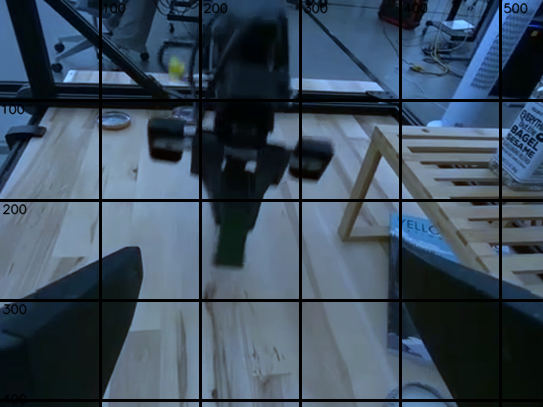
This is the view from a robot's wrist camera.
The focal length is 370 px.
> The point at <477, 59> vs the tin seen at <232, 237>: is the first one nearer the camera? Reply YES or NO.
NO.
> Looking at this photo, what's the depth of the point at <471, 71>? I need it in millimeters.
2184
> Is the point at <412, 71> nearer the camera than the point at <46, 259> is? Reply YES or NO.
NO.
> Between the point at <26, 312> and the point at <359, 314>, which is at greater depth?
point at <359, 314>
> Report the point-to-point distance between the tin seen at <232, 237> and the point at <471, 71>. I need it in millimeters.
2321
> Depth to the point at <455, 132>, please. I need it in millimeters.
428
